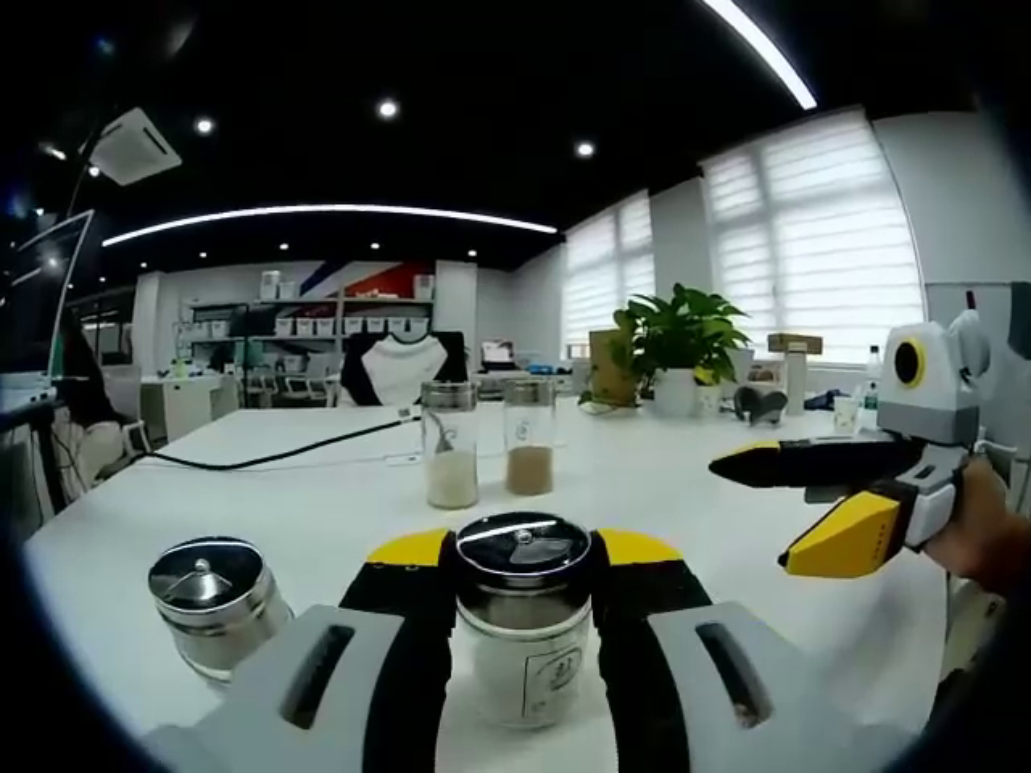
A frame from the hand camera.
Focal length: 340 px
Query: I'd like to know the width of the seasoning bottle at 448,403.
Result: around 51 mm
